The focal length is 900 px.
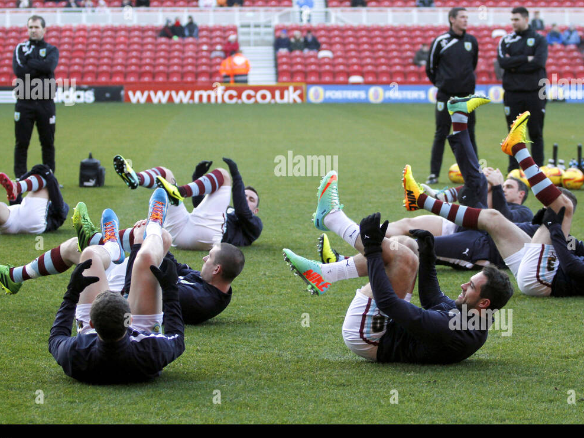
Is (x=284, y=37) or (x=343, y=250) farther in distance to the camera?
(x=284, y=37)

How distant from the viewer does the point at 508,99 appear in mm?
12499

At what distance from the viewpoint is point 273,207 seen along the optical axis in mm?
10864

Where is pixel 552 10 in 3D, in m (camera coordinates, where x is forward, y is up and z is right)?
(35.87, 8.36, 10.49)

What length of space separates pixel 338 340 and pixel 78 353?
5.71 feet

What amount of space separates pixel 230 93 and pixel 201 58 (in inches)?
120

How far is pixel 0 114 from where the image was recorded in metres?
24.9

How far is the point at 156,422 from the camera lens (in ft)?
14.0

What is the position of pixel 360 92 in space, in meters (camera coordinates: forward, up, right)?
(31.08, 4.38, 2.38)

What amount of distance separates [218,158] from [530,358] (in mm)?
10368

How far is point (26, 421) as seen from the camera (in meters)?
4.26

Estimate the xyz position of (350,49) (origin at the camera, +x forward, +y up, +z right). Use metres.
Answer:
(33.90, 6.41, 2.22)

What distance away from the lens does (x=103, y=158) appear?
15209mm

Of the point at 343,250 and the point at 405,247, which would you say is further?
the point at 343,250

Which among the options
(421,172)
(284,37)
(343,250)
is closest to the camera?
(343,250)

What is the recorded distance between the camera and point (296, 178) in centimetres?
1344

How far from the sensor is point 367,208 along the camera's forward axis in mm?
10558

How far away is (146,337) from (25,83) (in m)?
7.69

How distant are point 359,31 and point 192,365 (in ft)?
103

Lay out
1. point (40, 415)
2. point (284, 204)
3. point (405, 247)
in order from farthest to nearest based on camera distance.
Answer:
point (284, 204), point (405, 247), point (40, 415)

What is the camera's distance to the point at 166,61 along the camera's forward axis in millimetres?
32806

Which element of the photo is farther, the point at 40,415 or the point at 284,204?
the point at 284,204

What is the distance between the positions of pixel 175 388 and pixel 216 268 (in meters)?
1.23
